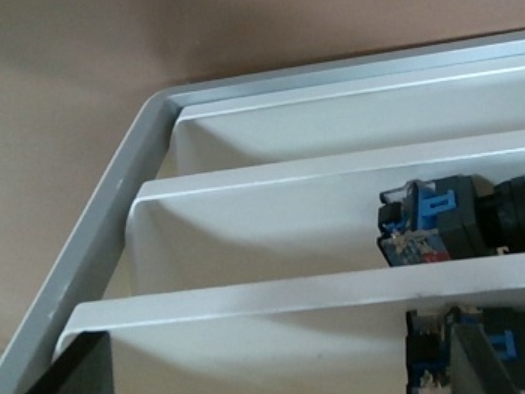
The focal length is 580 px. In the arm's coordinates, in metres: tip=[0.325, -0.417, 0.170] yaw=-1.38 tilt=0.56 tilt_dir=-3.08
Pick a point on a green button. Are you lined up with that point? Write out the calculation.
Green button: pixel (497, 211)
Going straight down, the gripper lands at: (326, 39)
Gap right in the image ≈ 0.073 m
Gap up in the image ≈ -0.012 m
Image right, in the arm's axes = (cos(yaw), sin(yaw)) = (cos(-1.38), sin(-1.38)) = (0.190, -0.982)
Image up, in the arm's axes = (-sin(yaw), cos(yaw)) = (0.982, 0.190)
Move = gap right × image right + gap up × image up = 0.073 × (0.190, -0.982) + (-0.012) × (0.982, 0.190) = (0.002, -0.074) m
Goal = tip + move = (0.325, -0.417) + (0.002, -0.074) = (0.327, -0.491) m
Distance to move = √(0.002² + (-0.074)²) = 0.074 m
Lined up (within 0.02 m)? 0.074 ≥ 0.02, so no
